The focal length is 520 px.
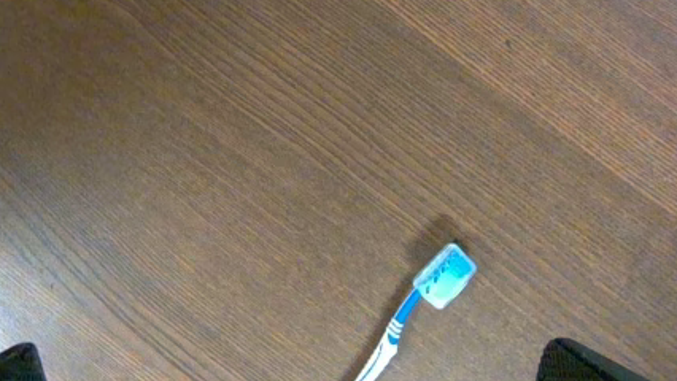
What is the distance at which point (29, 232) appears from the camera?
33.6 centimetres

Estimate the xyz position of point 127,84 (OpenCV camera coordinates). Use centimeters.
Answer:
(-14.1, -7.1, 33.5)

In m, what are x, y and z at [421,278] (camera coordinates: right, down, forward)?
(0.051, 0.055, 0.326)

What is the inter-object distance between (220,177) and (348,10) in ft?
0.450

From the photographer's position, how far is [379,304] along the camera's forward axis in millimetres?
336

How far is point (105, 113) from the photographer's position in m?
0.335

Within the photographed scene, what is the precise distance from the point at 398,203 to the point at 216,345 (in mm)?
151

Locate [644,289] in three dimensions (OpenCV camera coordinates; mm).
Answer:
(190, 62, 336)

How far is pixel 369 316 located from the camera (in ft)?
1.102

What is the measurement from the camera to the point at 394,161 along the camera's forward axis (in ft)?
1.101

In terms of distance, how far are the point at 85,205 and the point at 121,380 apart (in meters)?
0.120

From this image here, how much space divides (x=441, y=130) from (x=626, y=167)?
4.62 inches

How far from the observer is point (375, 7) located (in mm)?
335

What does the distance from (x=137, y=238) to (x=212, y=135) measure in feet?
0.280

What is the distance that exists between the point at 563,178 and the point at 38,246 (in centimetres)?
34.8

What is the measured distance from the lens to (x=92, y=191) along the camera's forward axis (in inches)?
13.21

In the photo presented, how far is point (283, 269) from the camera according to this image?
0.336 m

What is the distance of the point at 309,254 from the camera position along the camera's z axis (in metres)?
0.336
